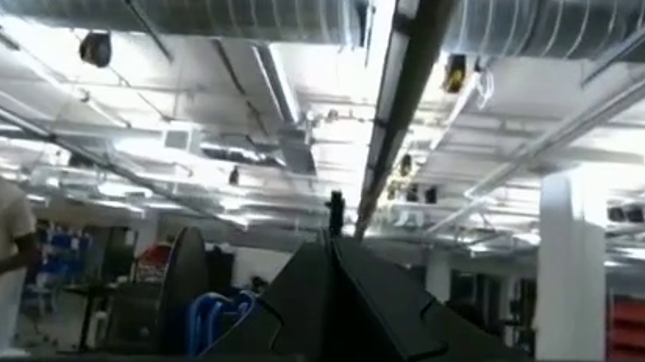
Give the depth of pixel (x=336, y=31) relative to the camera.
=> approx. 8.7 ft
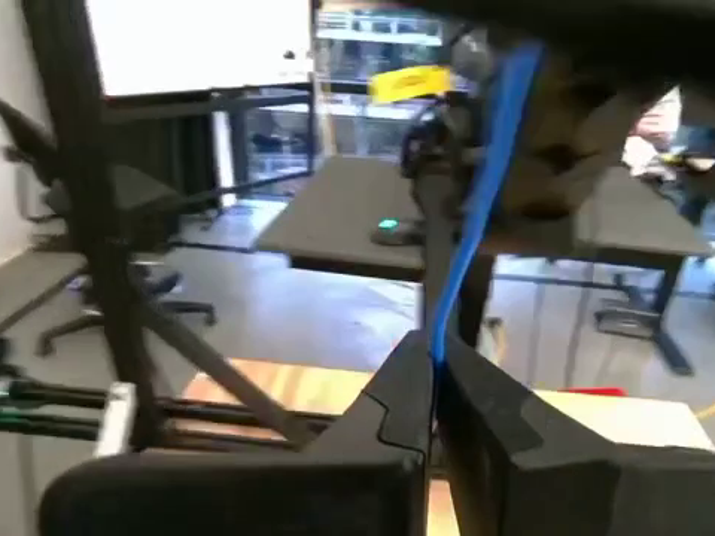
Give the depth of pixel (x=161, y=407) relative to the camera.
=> approx. 2.1 ft
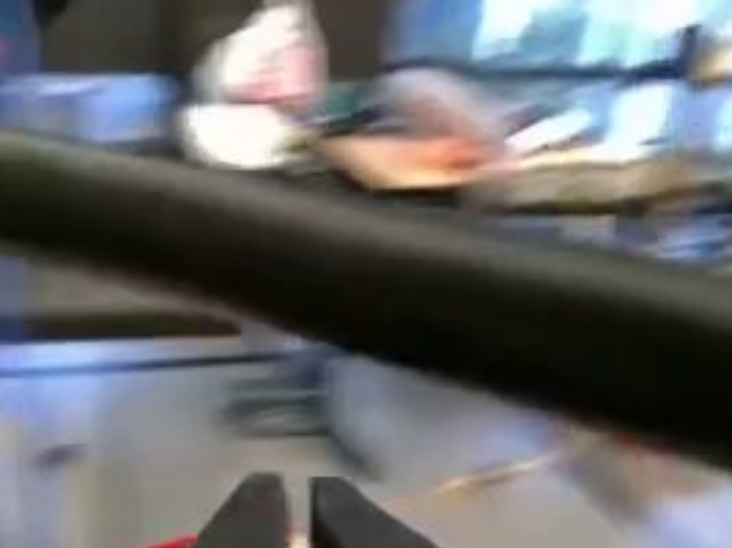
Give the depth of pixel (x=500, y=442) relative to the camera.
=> approx. 8.9 ft
